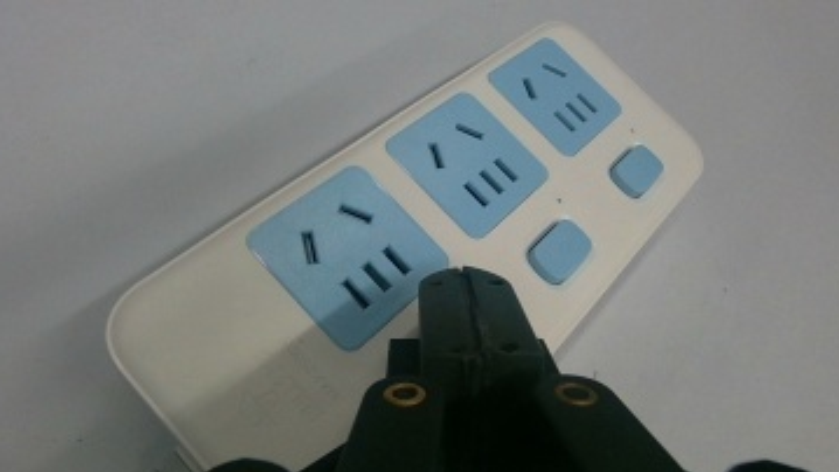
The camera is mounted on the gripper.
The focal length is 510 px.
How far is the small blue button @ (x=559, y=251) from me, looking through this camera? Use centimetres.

12.8cm

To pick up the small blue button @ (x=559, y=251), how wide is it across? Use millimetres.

11mm

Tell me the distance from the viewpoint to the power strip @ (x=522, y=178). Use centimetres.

13.5cm

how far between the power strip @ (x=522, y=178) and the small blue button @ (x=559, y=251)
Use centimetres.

2.2cm

